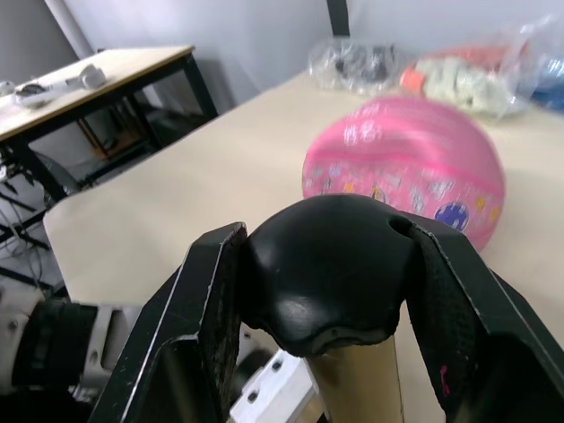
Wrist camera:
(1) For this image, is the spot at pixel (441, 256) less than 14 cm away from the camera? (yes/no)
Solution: yes
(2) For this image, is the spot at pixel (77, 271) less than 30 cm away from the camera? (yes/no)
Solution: no
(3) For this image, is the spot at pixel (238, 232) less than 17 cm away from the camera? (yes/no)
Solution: yes
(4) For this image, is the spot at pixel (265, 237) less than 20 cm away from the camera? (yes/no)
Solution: yes
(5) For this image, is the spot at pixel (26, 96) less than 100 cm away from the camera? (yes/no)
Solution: no
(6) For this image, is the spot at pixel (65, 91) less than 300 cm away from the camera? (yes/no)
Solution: yes
